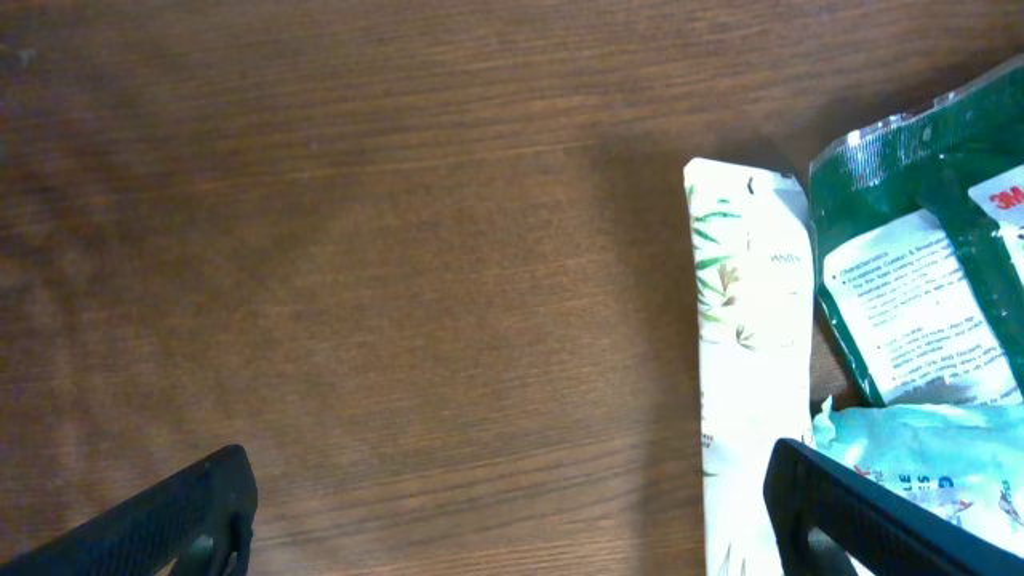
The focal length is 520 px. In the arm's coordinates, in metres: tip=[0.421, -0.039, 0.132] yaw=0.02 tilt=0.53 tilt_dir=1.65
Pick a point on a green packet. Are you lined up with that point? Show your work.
Green packet: pixel (919, 178)
Where the gripper would land: (521, 386)
Offset right in the image ~ 0.172 m
Offset up in the image ~ 0.093 m
Image right, in the arm's axes = (cos(yaw), sin(yaw)) = (cos(0.02), sin(0.02)) = (1.000, 0.020)
Image up, in the arm's axes = (-sin(yaw), cos(yaw)) = (-0.020, 1.000)
Move = offset right * image right + offset up * image up = 0.172 * (1.000, 0.020) + 0.093 * (-0.020, 1.000) = (0.170, 0.096) m
Goal = tip + move = (0.421, -0.039) + (0.170, 0.096) = (0.591, 0.057) m
Length of the move = sqrt(0.170**2 + 0.096**2) = 0.195 m
Lined up (within 0.02 m)? 0.195 >= 0.02, so no
